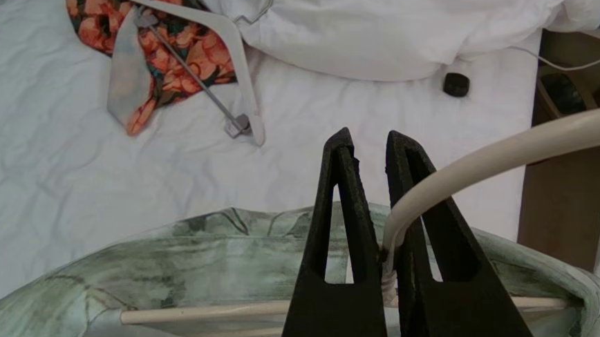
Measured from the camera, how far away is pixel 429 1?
807mm

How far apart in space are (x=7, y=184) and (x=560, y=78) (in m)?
1.485

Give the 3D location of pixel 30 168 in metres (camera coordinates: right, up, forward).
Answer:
(-0.471, 0.000, 0.829)

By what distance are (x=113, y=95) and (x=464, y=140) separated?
2.296ft

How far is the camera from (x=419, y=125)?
0.901 metres

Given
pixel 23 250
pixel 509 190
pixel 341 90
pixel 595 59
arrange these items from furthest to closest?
pixel 595 59, pixel 341 90, pixel 509 190, pixel 23 250

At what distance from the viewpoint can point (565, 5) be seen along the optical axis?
89.3 cm

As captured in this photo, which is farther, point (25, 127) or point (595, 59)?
point (595, 59)

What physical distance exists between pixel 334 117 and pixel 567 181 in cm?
106.7

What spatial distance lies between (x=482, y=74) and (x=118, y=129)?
0.772 meters

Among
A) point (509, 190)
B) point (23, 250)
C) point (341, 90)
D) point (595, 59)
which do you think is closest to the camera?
point (23, 250)

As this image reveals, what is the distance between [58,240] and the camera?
2.535ft

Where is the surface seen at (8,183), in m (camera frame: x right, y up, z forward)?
(-0.500, -0.025, 0.815)

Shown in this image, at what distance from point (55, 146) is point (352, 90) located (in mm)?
574

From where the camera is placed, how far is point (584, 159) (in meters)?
1.552

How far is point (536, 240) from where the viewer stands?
4.590 feet

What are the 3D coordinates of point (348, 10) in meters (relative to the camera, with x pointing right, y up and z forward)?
(0.089, 0.291, 0.813)

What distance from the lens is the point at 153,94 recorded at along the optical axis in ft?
2.906

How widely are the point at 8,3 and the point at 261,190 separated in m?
0.697

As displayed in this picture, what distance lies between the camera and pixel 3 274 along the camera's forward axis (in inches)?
29.31

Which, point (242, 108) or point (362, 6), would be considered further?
point (242, 108)

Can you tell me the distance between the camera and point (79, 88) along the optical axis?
0.909 m
